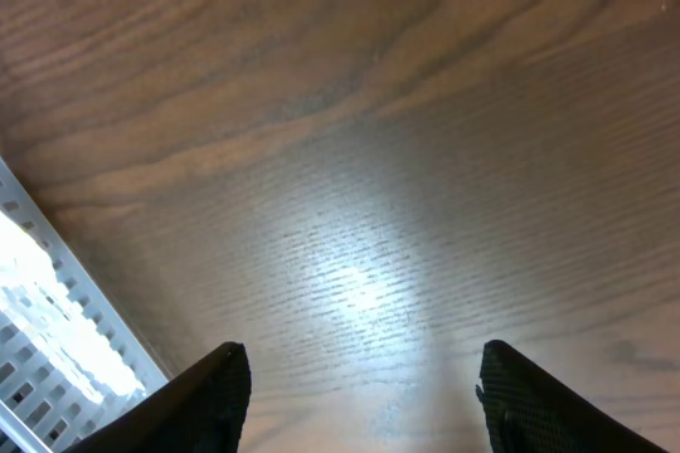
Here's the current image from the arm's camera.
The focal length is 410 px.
> Operator question: is the white basket located at (9, 315) to the gripper's left in this view?
Options: No | Yes
Yes
> What forward advance puts the fingertips level with the white basket located at (9, 315)?
Options: 3.8 inches | 2.3 inches
3.8 inches
